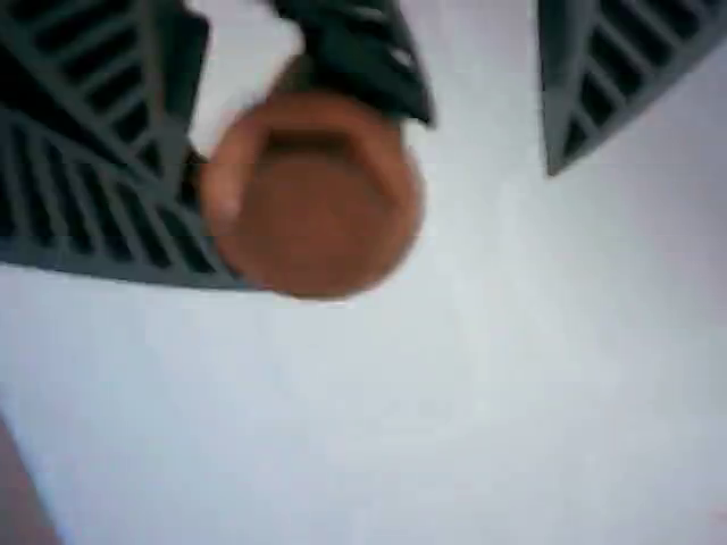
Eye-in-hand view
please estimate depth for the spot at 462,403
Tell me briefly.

I'd say 225 millimeters.

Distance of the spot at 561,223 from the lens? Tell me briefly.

Around 234 millimeters.

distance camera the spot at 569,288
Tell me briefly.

234 millimeters from the camera.

